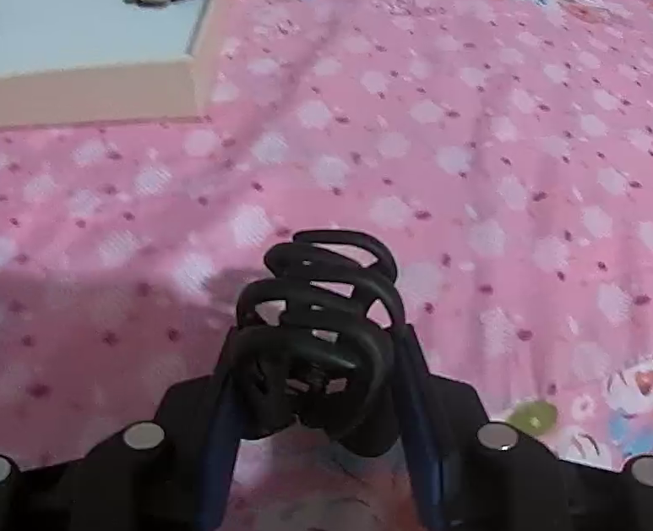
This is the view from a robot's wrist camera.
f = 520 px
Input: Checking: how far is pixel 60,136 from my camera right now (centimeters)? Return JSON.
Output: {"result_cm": 22}
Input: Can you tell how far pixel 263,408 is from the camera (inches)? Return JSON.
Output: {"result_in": 4}
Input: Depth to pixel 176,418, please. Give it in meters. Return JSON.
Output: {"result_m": 0.08}
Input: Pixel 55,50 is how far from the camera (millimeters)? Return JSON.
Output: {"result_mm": 270}
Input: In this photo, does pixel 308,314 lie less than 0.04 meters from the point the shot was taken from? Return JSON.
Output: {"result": false}
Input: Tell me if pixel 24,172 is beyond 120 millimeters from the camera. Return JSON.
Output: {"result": true}
